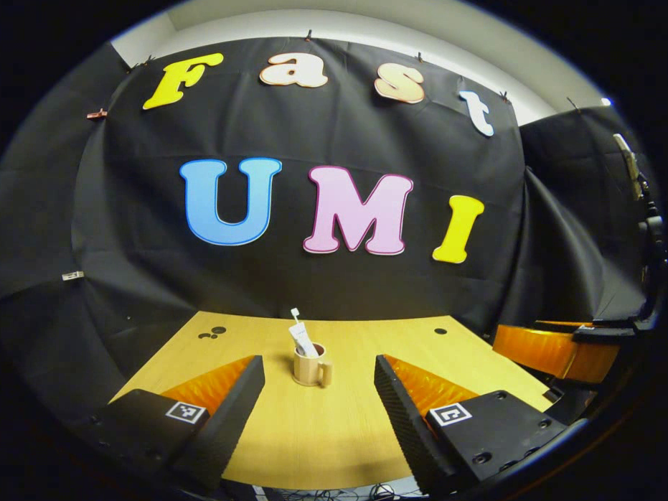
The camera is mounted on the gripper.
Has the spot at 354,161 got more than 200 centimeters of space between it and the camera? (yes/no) no
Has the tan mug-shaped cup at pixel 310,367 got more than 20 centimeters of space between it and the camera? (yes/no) yes
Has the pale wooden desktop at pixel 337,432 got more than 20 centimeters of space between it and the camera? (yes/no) yes
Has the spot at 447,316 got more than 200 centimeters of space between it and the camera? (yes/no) no
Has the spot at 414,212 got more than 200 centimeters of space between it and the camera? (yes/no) no
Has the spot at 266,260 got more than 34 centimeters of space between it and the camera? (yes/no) yes
